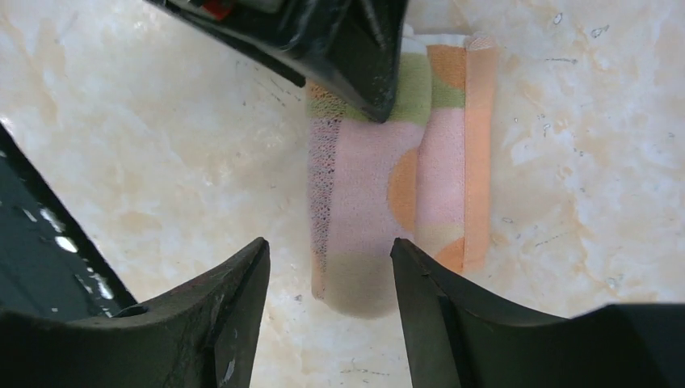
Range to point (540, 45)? approximately 19.2 cm
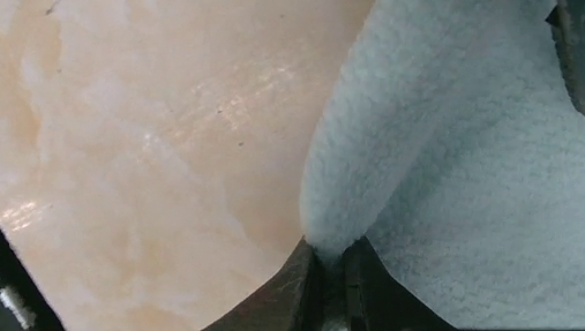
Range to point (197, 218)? approximately 16.1 cm
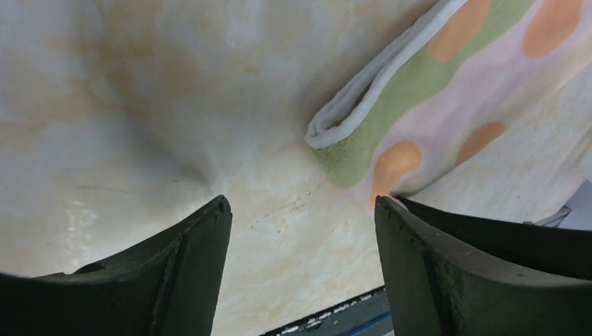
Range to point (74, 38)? approximately 9.5 cm
